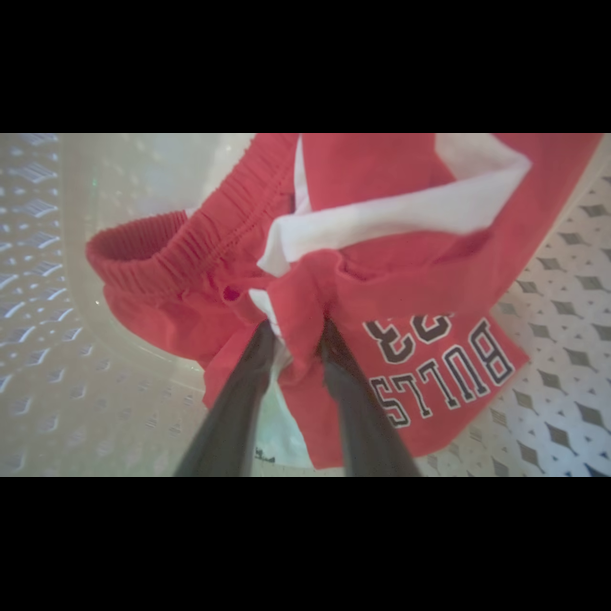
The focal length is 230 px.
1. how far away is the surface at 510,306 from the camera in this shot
11.1 cm
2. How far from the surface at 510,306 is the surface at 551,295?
1.6 cm
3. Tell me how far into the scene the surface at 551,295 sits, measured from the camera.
9.7 cm
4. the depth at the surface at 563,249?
9.6 cm
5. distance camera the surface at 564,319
9.2 cm
